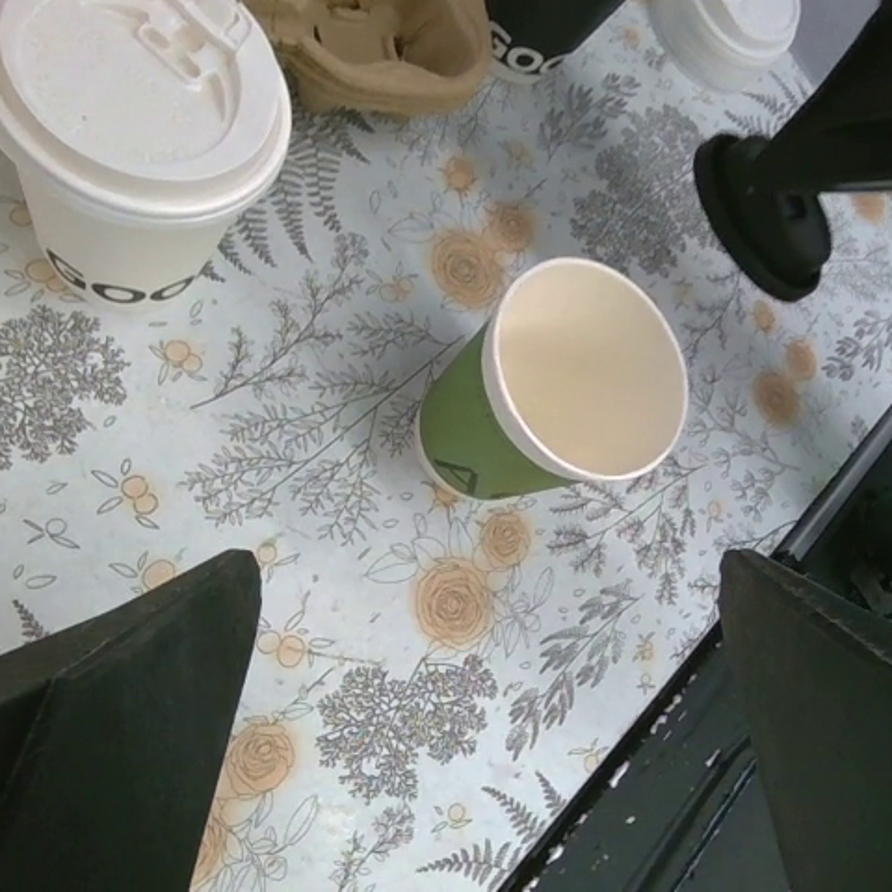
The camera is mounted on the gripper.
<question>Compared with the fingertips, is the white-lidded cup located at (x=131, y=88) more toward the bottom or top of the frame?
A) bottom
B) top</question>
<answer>B)</answer>
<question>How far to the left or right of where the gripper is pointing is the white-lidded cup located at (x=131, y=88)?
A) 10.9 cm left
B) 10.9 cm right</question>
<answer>A)</answer>
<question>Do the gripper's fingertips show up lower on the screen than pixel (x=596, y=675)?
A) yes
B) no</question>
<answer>B)</answer>
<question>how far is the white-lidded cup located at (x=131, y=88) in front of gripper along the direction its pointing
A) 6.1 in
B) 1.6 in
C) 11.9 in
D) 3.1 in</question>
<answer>A)</answer>
